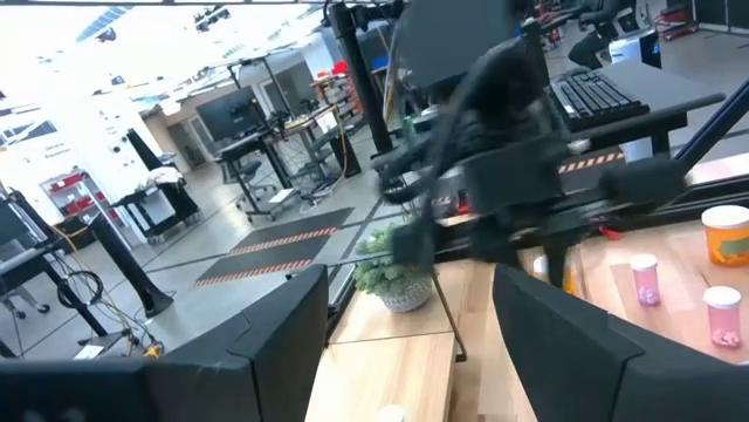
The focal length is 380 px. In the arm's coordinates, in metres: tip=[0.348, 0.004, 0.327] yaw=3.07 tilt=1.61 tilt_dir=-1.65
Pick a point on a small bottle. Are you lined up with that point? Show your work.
Small bottle: pixel (721, 297)
Spot straight below the gripper: below the picture
Offset right in the picture ≈ 0.259 m
Offset up in the picture ≈ 0.228 m
Picture right, in the arm's axes = (cos(yaw), sin(yaw)) = (cos(3.07), sin(3.07)) = (-0.997, 0.072)
Picture up, in the arm's axes = (-sin(yaw), cos(yaw)) = (-0.072, -0.997)
Move = offset right * picture right + offset up * picture up = 0.259 * (-0.997, 0.072) + 0.228 * (-0.072, -0.997) = (-0.275, -0.209) m
Target = tip + move = (0.348, 0.004) + (-0.275, -0.209) = (0.073, -0.205) m
Length of the move = sqrt((-0.275)^2 + (-0.209)^2) = 0.345 m
Lined up (within 0.02 m)? 0.345 >= 0.02, so no
